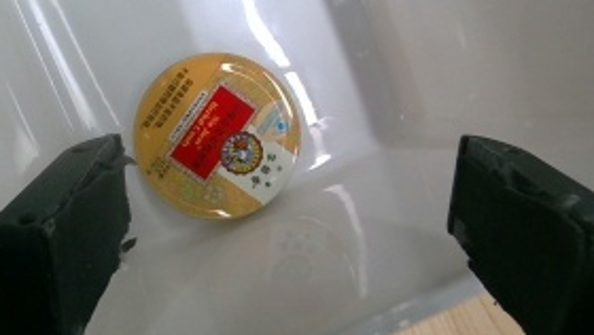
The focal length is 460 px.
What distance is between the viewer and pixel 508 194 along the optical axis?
3.27 inches

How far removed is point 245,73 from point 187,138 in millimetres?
35

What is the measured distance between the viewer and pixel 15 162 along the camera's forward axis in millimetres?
180

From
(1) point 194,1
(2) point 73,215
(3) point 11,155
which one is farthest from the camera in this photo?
(1) point 194,1

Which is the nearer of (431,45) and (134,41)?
(134,41)

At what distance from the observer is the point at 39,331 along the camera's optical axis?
2.63 inches

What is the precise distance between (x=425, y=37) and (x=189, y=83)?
112mm

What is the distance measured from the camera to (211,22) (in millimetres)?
201

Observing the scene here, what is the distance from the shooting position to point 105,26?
0.192m

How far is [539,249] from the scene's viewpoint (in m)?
0.077

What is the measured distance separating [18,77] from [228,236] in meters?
0.114

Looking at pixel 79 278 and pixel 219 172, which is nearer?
pixel 79 278

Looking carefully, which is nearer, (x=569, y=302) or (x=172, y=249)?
(x=569, y=302)

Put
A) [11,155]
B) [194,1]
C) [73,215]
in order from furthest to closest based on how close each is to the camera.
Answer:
1. [194,1]
2. [11,155]
3. [73,215]

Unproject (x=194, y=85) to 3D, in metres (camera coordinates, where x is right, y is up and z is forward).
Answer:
(-0.042, 0.033, 0.181)

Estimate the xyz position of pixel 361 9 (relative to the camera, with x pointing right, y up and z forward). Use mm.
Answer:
(30, 74, 216)

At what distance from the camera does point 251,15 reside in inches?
8.07

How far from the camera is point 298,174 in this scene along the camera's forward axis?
21.7 centimetres

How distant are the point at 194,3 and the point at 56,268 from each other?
0.161 m

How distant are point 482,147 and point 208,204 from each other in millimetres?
122

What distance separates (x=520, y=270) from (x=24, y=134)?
0.192m

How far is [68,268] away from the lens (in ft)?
0.225

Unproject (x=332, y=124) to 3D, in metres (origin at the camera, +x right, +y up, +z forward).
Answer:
(0.016, 0.021, 0.220)
